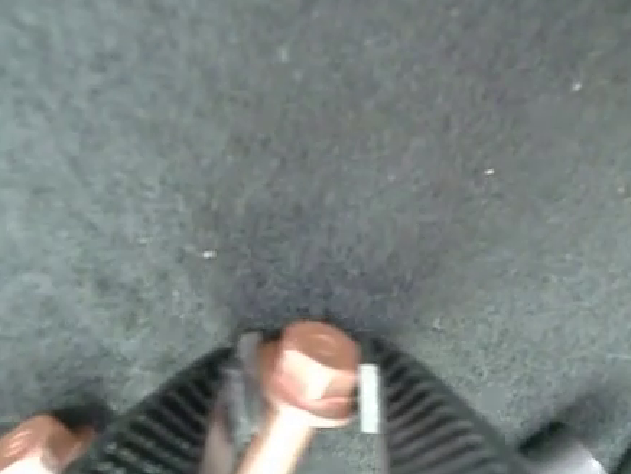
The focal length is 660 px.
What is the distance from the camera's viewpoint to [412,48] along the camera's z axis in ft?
0.394

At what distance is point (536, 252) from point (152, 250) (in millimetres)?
81

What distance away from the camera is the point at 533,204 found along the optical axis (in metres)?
0.136

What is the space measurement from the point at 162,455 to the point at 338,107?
0.068 meters

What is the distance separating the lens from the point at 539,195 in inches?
5.34

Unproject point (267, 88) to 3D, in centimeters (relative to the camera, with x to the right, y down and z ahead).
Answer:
(-0.9, -2.7, 12.0)

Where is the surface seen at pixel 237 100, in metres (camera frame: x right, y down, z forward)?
(-0.014, -0.025, 0.121)

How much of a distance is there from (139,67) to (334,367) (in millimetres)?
64

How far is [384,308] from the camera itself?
0.471 ft

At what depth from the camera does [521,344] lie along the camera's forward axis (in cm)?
15.2

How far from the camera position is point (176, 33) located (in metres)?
0.115

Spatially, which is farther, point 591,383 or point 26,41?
point 591,383

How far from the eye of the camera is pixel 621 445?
0.556 feet

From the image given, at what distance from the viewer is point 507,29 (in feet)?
0.395

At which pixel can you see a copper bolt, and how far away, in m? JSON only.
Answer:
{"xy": [292, 399], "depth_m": 0.120}
